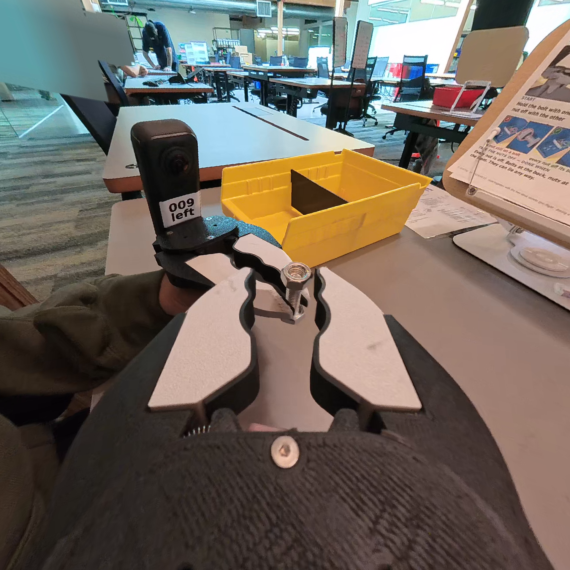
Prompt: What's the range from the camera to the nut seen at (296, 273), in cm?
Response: ~14.4 centimeters

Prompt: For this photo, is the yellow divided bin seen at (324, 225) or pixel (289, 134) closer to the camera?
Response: The yellow divided bin seen at (324, 225)

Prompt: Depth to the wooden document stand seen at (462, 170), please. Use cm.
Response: ~36.3 centimeters

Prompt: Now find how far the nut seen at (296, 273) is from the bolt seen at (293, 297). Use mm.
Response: ~16 millimeters

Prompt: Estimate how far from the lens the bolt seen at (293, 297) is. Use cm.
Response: ~14.8 centimeters

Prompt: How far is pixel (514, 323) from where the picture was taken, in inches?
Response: ~12.0 inches

